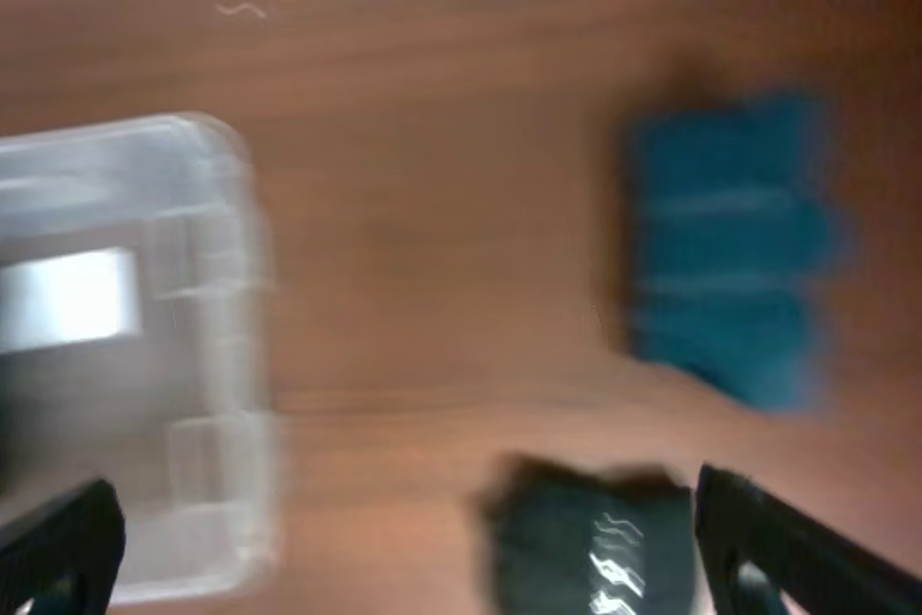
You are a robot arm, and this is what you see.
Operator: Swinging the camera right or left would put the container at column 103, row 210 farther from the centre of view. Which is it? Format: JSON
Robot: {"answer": "right"}
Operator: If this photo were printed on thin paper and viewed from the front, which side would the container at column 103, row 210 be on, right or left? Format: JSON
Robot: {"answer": "left"}
